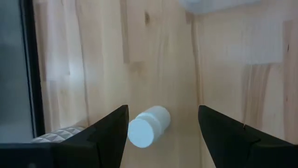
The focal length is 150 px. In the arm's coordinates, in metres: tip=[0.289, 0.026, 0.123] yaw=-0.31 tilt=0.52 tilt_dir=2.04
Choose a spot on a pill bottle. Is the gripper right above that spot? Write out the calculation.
Pill bottle: pixel (148, 127)
Spot straight below the gripper: (189, 99)
Offset right in the image ≈ -0.040 m
Offset up in the image ≈ -0.031 m
Image right, in the arm's axes = (cos(yaw), sin(yaw)) = (cos(-0.31), sin(-0.31)) = (0.952, -0.305)
Image up, in the arm's axes = (-sin(yaw), cos(yaw)) = (0.305, 0.952)
Move = offset right * image right + offset up * image up = -0.040 * (0.952, -0.305) + (-0.031) * (0.305, 0.952) = (-0.048, -0.017) m
Target = tip + move = (0.289, 0.026) + (-0.048, -0.017) = (0.241, 0.009) m
Length of the move = sqrt((-0.048)^2 + (-0.017)^2) = 0.051 m
Lined up (within 0.02 m)? 0.051 >= 0.02, so no
